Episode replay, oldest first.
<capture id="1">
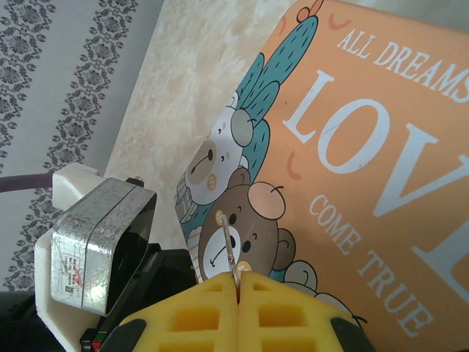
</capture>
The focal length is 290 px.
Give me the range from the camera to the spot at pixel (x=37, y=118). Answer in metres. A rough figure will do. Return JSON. {"value_m": 0.58}
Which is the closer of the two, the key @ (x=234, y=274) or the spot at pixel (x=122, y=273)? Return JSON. {"value": "key @ (x=234, y=274)"}
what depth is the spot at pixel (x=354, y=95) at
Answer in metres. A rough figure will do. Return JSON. {"value_m": 0.09}
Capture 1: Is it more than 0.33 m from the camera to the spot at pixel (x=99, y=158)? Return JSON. {"value": true}
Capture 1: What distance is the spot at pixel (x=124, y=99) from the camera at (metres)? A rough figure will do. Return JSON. {"value_m": 0.66}
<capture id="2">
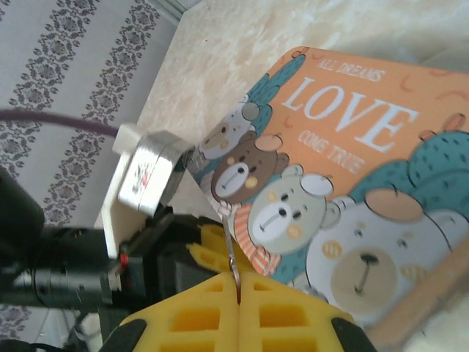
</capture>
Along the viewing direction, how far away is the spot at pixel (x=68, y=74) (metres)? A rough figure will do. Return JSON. {"value_m": 0.65}
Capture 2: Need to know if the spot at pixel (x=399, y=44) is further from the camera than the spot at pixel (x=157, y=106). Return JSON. {"value": false}
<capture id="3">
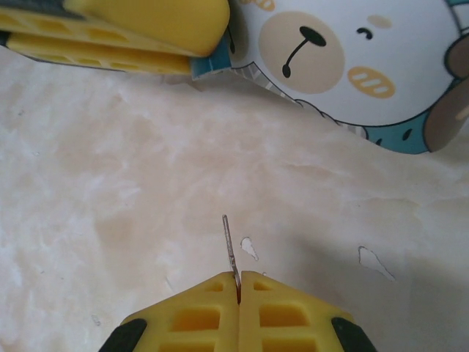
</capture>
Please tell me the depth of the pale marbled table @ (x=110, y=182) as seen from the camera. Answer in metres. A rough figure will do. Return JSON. {"value_m": 0.18}
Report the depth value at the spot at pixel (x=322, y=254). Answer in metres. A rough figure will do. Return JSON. {"value_m": 0.12}
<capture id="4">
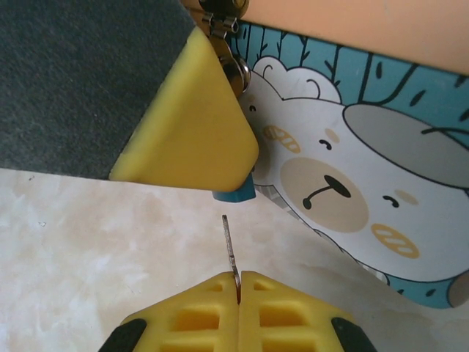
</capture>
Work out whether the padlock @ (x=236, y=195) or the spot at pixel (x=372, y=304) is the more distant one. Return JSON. {"value": "spot at pixel (x=372, y=304)"}
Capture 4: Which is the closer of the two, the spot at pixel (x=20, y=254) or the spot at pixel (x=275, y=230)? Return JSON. {"value": "spot at pixel (x=275, y=230)"}
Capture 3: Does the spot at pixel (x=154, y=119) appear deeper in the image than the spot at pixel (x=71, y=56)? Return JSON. {"value": true}
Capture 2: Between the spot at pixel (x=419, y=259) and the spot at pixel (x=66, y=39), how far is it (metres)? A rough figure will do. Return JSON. {"value_m": 0.78}
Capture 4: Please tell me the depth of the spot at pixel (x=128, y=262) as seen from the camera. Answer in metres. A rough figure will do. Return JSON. {"value_m": 0.17}
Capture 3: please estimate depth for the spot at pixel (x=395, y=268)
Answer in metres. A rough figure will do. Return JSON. {"value_m": 0.11}
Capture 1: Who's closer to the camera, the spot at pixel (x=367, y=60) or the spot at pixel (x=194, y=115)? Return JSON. {"value": "spot at pixel (x=367, y=60)"}
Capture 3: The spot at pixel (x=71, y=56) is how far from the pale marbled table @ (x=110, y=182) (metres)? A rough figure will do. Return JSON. {"value_m": 0.09}
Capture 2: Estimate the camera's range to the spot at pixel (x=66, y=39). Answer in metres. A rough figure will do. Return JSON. {"value_m": 0.64}
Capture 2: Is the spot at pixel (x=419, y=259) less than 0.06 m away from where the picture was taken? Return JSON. {"value": false}
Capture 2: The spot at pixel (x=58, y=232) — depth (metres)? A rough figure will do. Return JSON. {"value_m": 0.20}
